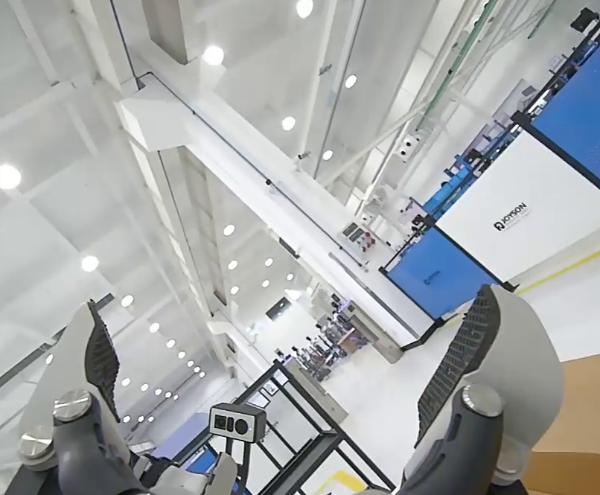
the surface at (24, 163) camera distance (m) = 3.05
viewer distance to the surface at (205, 397) (m) = 5.58
the surface at (228, 123) camera depth (m) = 3.28
front-most of the surface at (103, 132), the surface at (343, 335) = surface at (103, 132)
